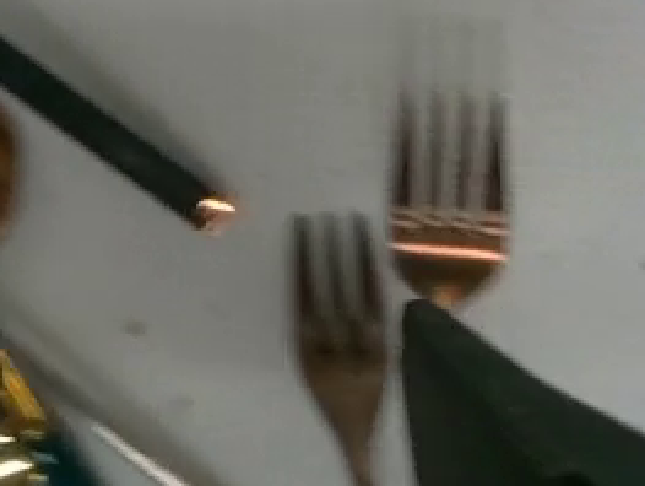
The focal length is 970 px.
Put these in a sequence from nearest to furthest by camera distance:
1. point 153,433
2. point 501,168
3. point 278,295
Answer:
point 501,168 → point 278,295 → point 153,433

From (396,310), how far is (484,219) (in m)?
0.03

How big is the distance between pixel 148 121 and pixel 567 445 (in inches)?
6.16

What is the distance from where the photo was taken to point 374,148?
8.72 inches

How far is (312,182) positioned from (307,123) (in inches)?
0.59

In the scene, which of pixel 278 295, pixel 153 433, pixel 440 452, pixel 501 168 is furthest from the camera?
pixel 153 433

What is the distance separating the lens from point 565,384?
24.5 centimetres

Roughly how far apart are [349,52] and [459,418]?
0.12m

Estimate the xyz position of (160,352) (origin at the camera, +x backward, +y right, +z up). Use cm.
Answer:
(-26.0, -4.4, -2.9)

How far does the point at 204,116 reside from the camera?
224 millimetres

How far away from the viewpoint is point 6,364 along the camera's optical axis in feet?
0.86

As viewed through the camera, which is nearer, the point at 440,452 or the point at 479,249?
the point at 440,452

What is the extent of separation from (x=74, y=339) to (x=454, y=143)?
4.62 inches

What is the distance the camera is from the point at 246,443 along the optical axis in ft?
0.89

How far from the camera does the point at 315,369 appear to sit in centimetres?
24.9

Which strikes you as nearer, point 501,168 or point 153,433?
point 501,168

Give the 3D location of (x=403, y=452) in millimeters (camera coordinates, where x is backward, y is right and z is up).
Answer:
(-265, 21, -56)

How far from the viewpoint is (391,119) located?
21.7 cm

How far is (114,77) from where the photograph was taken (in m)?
0.22

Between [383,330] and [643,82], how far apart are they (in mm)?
84

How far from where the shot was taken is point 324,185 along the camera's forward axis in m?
0.23

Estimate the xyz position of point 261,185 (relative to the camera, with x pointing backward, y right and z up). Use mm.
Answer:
(-230, -15, 14)

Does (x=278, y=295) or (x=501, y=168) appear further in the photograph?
(x=278, y=295)
